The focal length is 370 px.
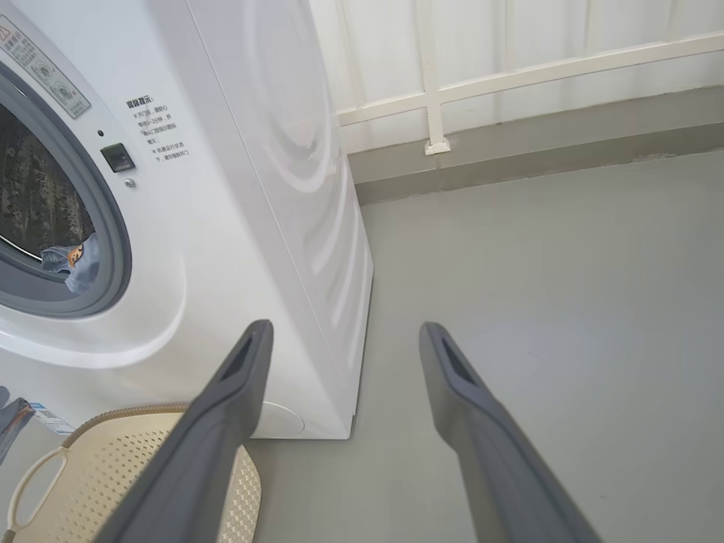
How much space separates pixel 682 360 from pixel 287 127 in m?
0.522

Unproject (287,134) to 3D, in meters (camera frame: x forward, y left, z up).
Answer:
(0.351, 0.071, 0.130)

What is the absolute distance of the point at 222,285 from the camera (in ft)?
0.986

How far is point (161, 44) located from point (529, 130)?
877 millimetres

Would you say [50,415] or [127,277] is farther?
[50,415]

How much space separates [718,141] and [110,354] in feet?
3.616

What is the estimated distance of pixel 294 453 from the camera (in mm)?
480

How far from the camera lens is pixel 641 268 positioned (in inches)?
22.67

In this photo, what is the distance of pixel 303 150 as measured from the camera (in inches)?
15.36

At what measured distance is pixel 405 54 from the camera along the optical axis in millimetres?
817

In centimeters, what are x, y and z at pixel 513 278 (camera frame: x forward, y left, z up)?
(62.1, -24.3, -1.2)

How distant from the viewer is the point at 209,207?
25.7 centimetres

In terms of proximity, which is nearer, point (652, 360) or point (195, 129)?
point (195, 129)

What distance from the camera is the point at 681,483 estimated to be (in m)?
0.369

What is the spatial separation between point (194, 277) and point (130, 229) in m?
0.065

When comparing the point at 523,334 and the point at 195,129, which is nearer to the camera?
the point at 195,129

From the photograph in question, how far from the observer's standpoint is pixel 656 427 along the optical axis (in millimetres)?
412

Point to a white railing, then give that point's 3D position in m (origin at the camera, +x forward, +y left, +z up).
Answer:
(532,73), at (0.824, -0.366, 0.427)
